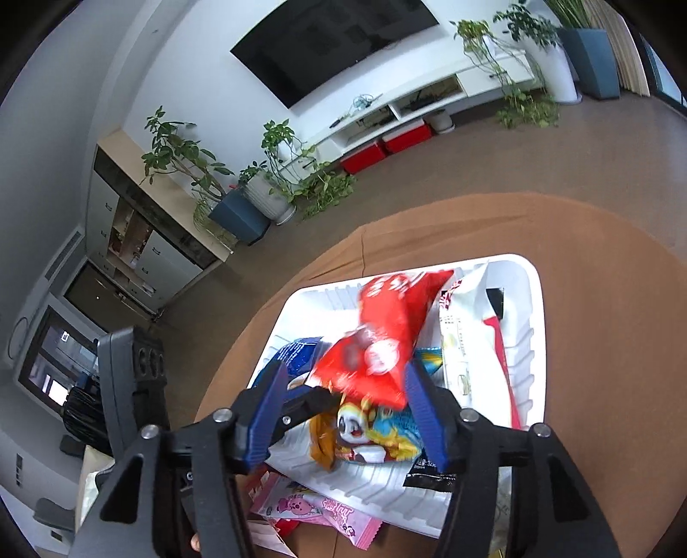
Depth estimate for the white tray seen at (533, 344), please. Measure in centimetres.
Approx. 12.7 centimetres.
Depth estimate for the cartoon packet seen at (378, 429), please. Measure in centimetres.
Approx. 15.4 centimetres.
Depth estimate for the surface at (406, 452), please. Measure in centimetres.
Approx. 14.3 centimetres.
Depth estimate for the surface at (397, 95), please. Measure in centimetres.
Approx. 135.4 centimetres.
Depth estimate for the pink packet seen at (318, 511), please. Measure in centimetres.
Approx. 14.8 centimetres.
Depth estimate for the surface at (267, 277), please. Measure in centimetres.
Approx. 185.7 centimetres.
